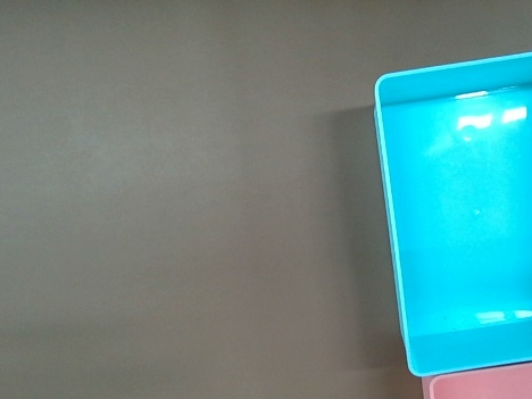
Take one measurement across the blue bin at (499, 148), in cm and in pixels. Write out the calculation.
Physical span ≈ 31.9 cm
Edge pixels: (492, 58), (529, 360)
Span in the image = √((529 − 492)² + (360 − 58)²) = 304 px
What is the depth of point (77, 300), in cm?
57.7
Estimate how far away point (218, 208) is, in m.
0.557
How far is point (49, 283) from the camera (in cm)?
57.4
